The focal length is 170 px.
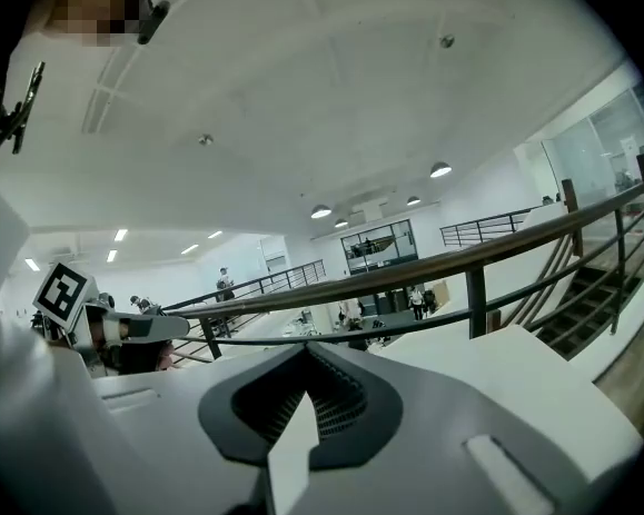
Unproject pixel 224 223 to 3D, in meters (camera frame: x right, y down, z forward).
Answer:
(-1.917, -0.693, 2.971)

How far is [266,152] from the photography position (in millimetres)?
2959

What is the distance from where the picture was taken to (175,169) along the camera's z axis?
1.938 metres

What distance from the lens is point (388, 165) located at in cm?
465.2

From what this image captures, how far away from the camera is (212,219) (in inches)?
107.14

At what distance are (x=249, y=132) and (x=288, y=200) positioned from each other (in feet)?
9.233

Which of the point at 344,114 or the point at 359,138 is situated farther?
the point at 359,138

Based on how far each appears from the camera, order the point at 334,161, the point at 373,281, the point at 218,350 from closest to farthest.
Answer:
the point at 373,281, the point at 218,350, the point at 334,161

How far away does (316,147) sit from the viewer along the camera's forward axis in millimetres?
3316

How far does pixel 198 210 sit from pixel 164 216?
2.064 feet

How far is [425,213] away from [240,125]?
6.966 metres

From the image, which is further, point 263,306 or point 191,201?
point 191,201

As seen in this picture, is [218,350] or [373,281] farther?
[218,350]

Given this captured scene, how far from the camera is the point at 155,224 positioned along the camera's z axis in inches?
68.50

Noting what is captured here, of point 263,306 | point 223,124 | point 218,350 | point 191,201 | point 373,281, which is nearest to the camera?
point 373,281

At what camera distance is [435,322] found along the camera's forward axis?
542mm

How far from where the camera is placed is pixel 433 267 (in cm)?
52.3

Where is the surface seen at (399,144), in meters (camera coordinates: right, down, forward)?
(2.041, -2.922, 3.718)

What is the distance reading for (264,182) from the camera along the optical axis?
3.858 meters

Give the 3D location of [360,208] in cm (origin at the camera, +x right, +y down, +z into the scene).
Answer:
(158.4, -198.0, 663.3)

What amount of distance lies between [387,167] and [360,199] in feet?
6.610

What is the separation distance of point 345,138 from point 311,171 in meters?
1.216

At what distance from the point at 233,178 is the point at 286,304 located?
11.420 ft
